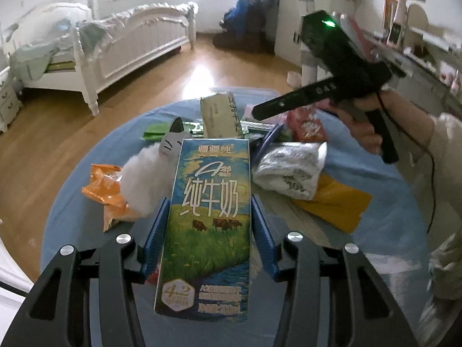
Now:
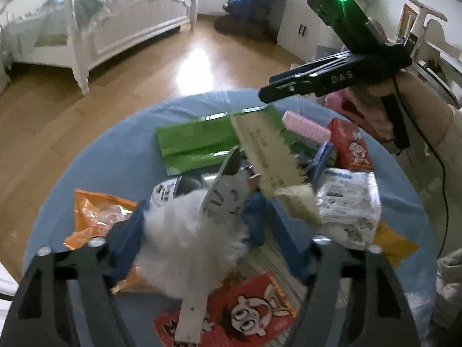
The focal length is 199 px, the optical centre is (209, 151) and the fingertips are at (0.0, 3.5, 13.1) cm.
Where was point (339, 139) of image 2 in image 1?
[293, 121]
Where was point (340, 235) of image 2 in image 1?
[281, 186]
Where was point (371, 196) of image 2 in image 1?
[318, 157]
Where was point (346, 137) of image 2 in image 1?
[300, 118]
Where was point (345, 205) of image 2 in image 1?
[285, 162]
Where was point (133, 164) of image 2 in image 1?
[126, 151]
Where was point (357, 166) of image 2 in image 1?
[309, 139]
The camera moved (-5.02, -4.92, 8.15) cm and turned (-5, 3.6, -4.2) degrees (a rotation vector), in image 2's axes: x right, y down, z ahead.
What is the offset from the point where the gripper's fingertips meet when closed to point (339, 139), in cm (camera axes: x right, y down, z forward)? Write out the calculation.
Match in image 1: (293, 121)
Lens distortion: too large to triangulate
Estimated depth ≈ 22.1 cm
Right of the camera ≈ 17.1 cm
Down from the camera ≈ -1.5 cm
Offset = (right, down, depth) - fingertips = (17.1, -1.5, 22.1) - (0.0, 3.5, 13.1) = (17.1, -5.0, 9.0) cm
Between the fingers? no
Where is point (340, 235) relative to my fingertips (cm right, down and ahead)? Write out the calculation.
Match in image 1: (281, 186)
Lens distortion: too large to triangulate
Estimated depth ≈ 12.7 cm
Right of the camera ≈ 10.8 cm
Down from the camera ≈ 7.0 cm
Offset = (right, down, depth) - fingertips = (10.8, 7.0, 12.7) - (0.0, 3.5, 13.1) = (10.8, 3.5, -0.4) cm
Between the fingers? no
